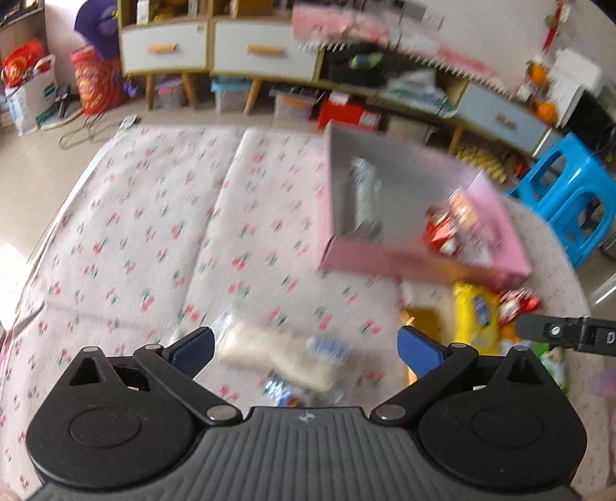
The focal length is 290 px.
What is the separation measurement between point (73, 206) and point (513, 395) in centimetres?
39.9

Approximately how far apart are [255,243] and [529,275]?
0.998 ft

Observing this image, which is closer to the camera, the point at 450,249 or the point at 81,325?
the point at 81,325

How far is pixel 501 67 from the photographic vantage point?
76.5cm

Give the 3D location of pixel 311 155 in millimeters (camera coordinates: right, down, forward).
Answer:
(8, -139, 359)

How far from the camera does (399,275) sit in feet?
0.864

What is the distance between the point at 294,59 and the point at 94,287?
0.931m

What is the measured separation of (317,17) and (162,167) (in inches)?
31.85

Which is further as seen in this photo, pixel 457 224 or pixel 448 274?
pixel 457 224

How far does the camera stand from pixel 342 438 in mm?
52

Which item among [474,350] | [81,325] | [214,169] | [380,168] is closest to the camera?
[474,350]

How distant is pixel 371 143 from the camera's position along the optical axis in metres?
0.353

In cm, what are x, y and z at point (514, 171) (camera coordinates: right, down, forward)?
(110.1, -47.9, 116.0)

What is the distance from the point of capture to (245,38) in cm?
72.6

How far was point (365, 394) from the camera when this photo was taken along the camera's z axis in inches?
7.96

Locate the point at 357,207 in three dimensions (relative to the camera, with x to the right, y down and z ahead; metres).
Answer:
(0.051, -0.053, 0.273)

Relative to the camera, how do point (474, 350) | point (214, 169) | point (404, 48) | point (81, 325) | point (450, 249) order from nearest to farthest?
point (474, 350), point (81, 325), point (450, 249), point (214, 169), point (404, 48)

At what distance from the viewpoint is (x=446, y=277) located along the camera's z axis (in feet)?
0.860

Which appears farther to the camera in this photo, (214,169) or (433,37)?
(433,37)

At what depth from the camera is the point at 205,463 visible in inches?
1.67

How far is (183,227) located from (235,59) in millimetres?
861

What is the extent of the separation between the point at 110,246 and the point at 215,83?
0.955 metres

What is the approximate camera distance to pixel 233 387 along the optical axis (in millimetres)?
191
